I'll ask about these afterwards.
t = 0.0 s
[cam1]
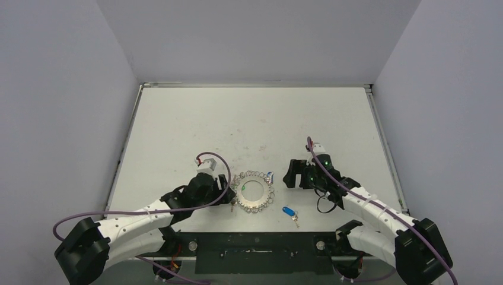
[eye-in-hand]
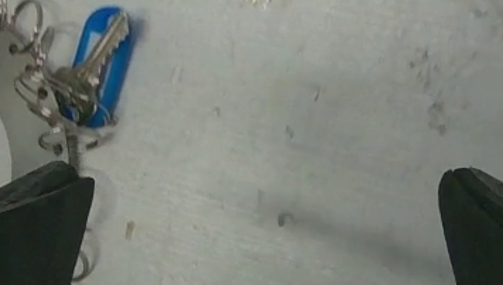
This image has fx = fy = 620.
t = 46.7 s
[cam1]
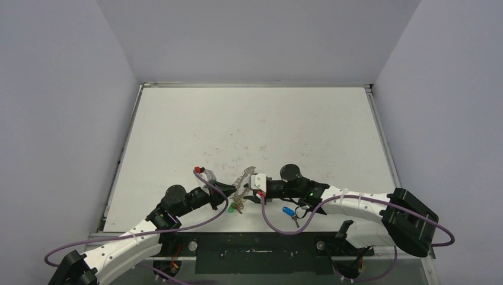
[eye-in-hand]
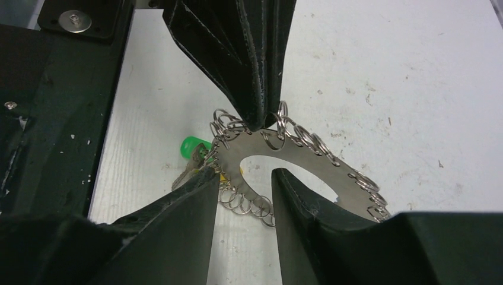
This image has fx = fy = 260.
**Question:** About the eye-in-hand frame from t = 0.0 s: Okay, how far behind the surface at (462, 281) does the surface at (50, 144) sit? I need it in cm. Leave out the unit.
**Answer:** 11

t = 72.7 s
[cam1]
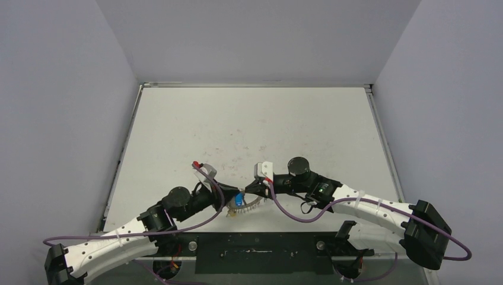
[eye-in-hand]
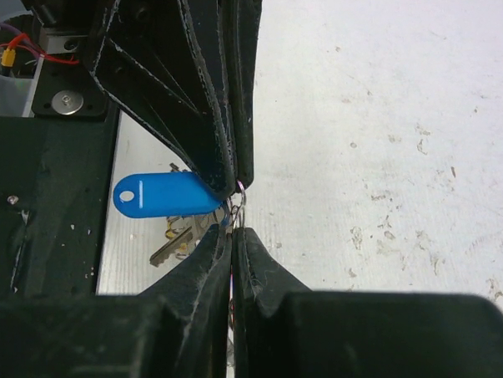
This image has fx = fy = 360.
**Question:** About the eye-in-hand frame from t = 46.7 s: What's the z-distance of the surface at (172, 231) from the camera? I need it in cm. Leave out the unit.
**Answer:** 6

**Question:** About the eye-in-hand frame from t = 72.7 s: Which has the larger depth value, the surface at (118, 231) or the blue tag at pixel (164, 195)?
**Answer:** surface at (118, 231)

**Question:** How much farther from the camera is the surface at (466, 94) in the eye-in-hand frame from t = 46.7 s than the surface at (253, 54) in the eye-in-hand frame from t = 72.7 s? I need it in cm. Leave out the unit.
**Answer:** 28

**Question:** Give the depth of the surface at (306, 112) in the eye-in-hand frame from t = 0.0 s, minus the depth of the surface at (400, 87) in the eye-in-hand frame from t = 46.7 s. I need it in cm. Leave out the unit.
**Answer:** -17

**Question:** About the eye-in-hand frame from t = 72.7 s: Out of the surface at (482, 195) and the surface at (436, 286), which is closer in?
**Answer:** surface at (436, 286)

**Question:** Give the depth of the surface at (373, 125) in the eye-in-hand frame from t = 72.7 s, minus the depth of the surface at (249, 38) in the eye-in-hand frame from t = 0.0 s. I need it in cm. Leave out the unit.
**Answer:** 18

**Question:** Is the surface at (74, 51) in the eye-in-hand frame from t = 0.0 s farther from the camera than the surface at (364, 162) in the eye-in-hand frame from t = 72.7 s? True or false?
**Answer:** False

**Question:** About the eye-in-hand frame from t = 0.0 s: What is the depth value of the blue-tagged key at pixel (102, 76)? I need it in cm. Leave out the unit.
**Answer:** 24

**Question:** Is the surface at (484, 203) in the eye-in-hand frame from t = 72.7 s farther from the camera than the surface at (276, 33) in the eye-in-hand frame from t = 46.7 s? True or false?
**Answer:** True

